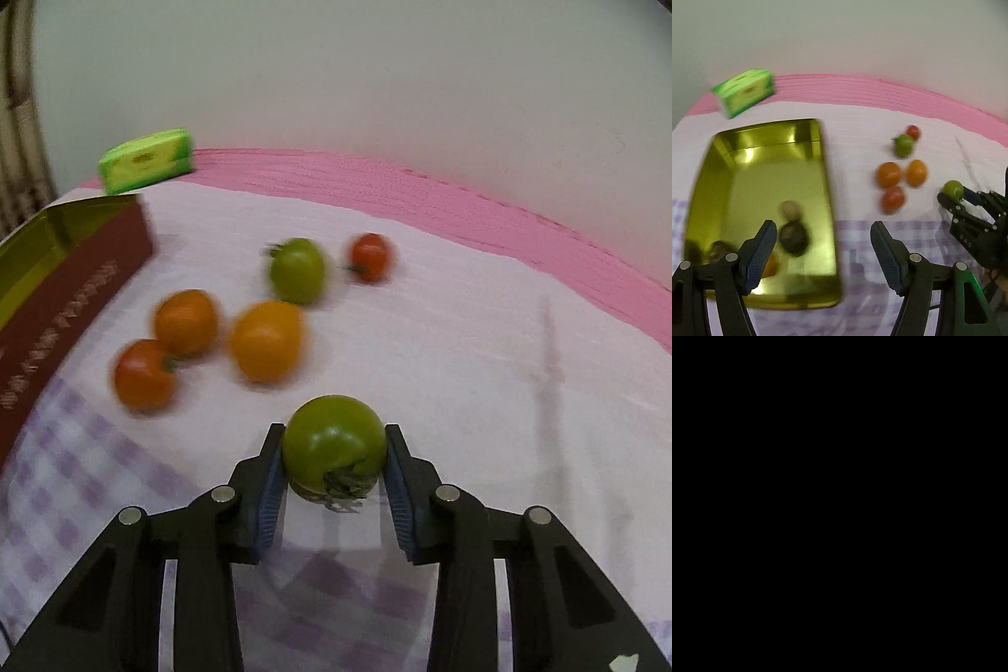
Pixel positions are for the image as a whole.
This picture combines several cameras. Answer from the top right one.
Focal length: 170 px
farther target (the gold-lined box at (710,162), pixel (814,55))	pixel (814,55)
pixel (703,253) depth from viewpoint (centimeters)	14
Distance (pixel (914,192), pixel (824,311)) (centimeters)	20
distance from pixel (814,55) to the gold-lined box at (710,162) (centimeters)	37
